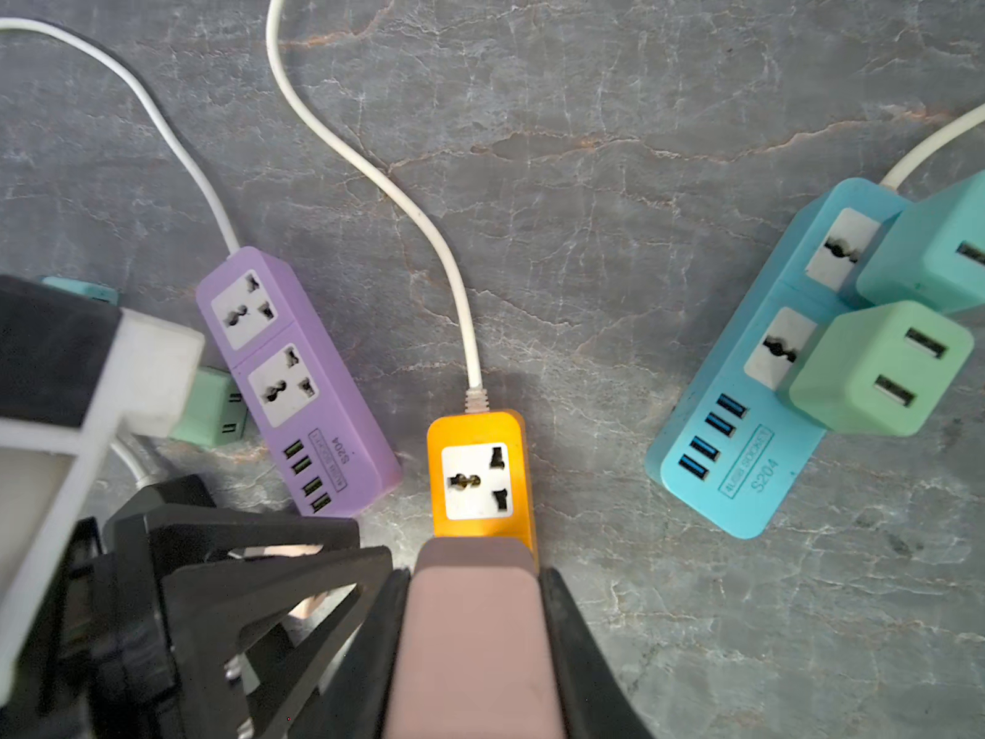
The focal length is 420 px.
1. I'd like the distance from the camera to the teal plug at pixel (955, 236).
A. 8.8 cm
B. 14.1 cm
B
2. How long is the purple strip at pixel (294, 378) in reality?
A. 6.3 cm
B. 25.4 cm
C. 10.0 cm
D. 15.9 cm
D
3. Please identify which of the blue strip at pixel (731, 411) and the pink plug at pixel (473, 641) is nearest the camera.
A. the blue strip
B. the pink plug
B
4. Which of the purple strip at pixel (294, 378) or the green plug at pixel (877, 366) is the shorter distance from the camera?
A. the green plug
B. the purple strip
A
